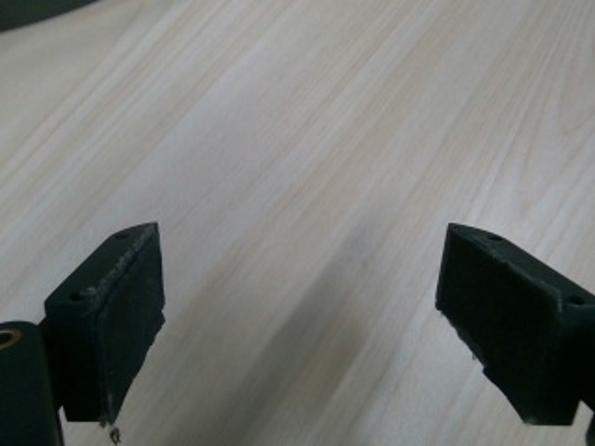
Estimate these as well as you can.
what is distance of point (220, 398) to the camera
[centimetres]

11.8

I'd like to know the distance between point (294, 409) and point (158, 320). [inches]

2.1

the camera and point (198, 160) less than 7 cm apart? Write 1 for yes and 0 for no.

0

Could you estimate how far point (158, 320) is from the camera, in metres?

0.093

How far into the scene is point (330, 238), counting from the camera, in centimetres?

13.8

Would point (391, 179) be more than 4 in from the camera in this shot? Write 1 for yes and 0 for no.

1

